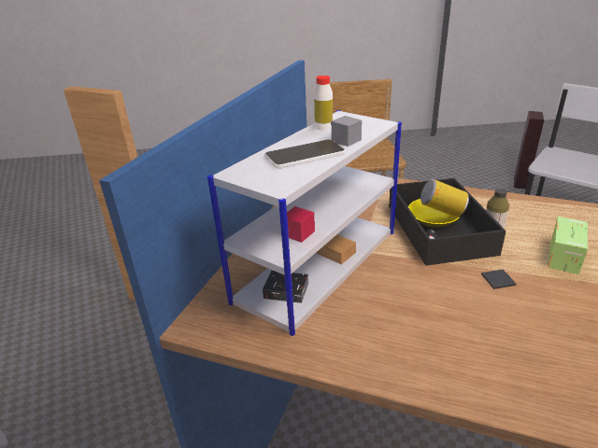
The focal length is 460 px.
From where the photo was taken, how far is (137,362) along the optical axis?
6.920 feet

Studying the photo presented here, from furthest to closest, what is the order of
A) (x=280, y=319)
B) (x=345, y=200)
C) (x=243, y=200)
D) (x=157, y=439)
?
(x=157, y=439) > (x=243, y=200) > (x=345, y=200) > (x=280, y=319)

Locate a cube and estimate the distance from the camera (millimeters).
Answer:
(300, 223), 919 millimeters

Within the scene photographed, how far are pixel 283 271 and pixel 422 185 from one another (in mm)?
647

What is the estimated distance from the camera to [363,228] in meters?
1.256

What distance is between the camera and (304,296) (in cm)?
102.9

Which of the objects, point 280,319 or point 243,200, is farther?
point 243,200

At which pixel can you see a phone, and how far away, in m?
[304, 153], 0.936 m

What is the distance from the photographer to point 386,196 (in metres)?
1.436

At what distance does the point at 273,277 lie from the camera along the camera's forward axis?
1047mm

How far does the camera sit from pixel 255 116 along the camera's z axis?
3.984 ft

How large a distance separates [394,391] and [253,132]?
73.1cm

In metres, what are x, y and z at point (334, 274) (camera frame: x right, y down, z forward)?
(0.085, 0.120, 1.089)

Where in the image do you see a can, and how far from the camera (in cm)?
(444, 198), 120.8 cm

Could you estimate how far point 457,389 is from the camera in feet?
2.677

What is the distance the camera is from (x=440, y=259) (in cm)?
112.4

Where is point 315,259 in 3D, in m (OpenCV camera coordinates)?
(0.041, 0.089, 1.143)

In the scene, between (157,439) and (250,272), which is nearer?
(250,272)

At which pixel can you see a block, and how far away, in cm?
(338, 249), 111.7 cm

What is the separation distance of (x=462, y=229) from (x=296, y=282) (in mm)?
521

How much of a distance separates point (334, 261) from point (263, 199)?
14.67 inches
